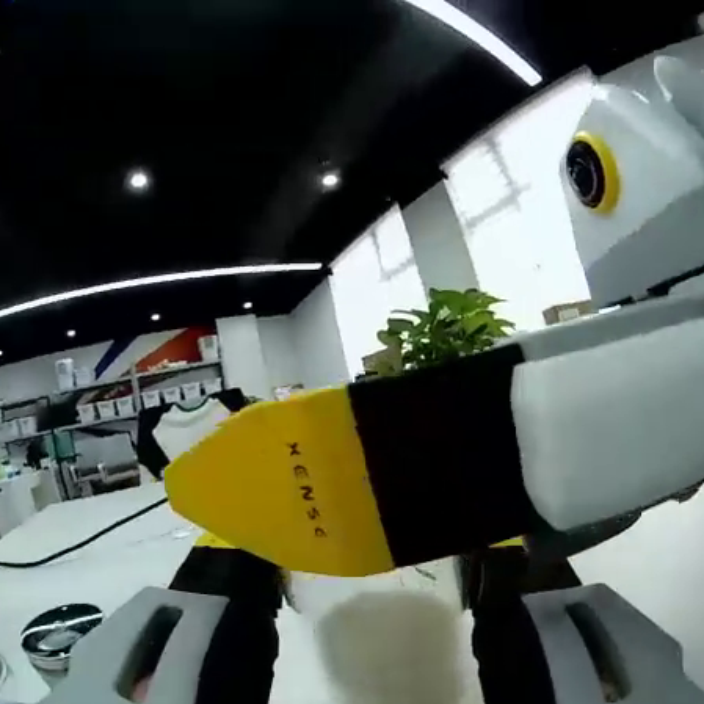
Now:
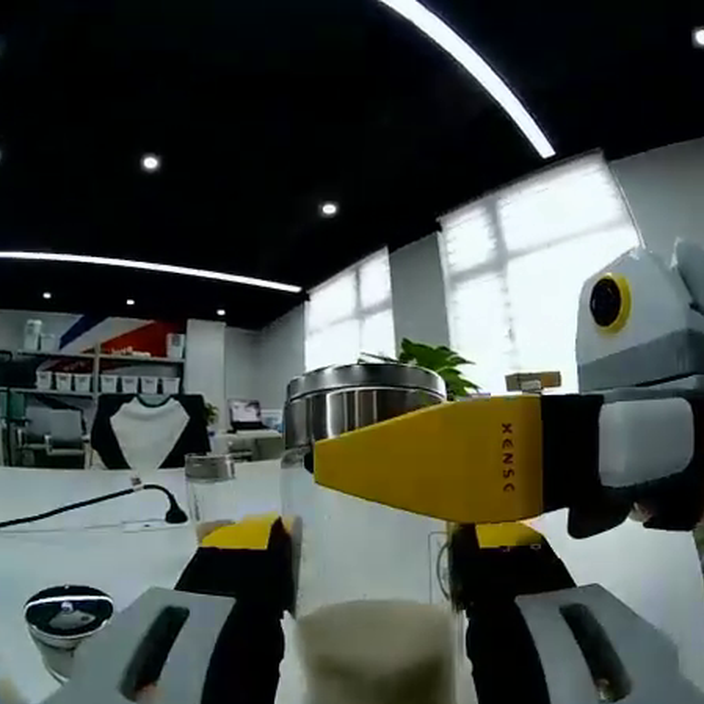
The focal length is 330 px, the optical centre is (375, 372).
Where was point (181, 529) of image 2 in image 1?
hidden
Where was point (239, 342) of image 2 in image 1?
[272, 329]
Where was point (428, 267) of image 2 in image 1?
[443, 215]
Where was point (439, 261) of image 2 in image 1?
[452, 207]
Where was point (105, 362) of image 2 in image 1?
[143, 381]
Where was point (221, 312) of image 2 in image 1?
[248, 305]
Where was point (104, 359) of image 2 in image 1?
[141, 378]
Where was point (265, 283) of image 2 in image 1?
[285, 266]
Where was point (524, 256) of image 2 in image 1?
[534, 187]
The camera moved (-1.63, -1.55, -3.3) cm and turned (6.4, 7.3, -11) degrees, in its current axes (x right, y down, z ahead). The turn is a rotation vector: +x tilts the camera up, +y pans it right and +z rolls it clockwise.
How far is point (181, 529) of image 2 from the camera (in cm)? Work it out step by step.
Match in image 1: hidden, so can't triangulate
Depth ≈ 36.9 cm
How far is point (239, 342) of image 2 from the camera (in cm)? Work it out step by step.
Match in image 1: (272, 329)
Lens distortion: too large to triangulate
Depth ≈ 528.9 cm
